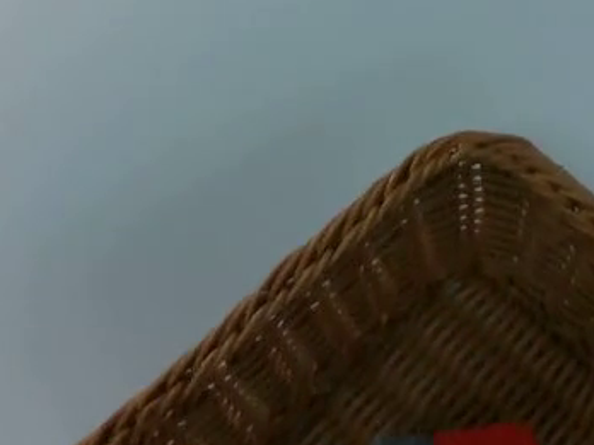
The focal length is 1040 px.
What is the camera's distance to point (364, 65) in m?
0.51

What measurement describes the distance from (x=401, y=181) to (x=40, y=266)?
0.18 metres

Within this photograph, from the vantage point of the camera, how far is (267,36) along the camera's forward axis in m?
0.52

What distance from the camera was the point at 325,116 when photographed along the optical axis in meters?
0.50

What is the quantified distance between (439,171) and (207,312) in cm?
12.8

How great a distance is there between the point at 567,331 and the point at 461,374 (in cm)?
4.7

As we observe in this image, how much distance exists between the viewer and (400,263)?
0.42 m

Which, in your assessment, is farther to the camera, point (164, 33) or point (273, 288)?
point (164, 33)

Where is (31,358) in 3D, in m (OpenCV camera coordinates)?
(-0.117, 0.060, 0.468)

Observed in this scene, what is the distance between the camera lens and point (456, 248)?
0.43 m

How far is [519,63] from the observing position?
497mm

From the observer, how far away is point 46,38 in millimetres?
541

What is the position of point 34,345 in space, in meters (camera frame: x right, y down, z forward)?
(-0.116, 0.055, 0.470)

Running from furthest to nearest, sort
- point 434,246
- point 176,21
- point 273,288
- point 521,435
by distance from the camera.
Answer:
1. point 176,21
2. point 434,246
3. point 273,288
4. point 521,435

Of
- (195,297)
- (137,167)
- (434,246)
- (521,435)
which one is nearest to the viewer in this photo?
(521,435)

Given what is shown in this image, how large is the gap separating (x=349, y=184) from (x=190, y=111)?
3.52 inches

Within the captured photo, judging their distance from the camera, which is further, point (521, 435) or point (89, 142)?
point (89, 142)

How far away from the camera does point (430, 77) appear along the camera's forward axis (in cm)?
50.0

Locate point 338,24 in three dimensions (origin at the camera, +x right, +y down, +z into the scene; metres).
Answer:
(0.021, -0.099, 0.521)

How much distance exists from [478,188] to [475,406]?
8.9 centimetres

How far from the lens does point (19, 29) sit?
1.790ft

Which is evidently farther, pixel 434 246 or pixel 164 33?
pixel 164 33

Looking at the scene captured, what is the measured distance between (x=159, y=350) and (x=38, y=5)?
20.5 cm
